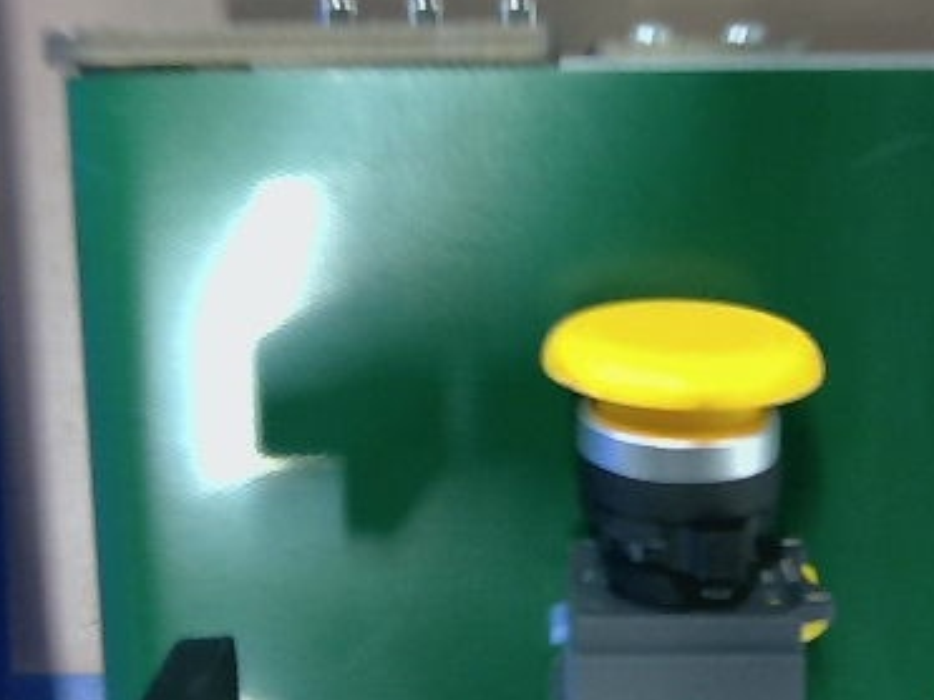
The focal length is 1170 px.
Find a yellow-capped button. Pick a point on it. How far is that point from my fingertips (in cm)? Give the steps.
Where the fingertips would meet: pixel (605, 660), depth ≈ 16.0 cm
Yellow-capped button: pixel (673, 356), depth ≈ 17.4 cm
Forward = object depth - fingertip depth = 17.4 - 16.0 = 1.4 cm
Right of the fingertips ≈ 1.1 cm
Down from the fingertips ≈ -4.0 cm
Distance = √(forward² + right² + down²) = √(1.4² + 1.1² + (-4.0)²) = 4.4 cm
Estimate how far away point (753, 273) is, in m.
0.186
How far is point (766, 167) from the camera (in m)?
0.184
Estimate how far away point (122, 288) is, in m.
0.187
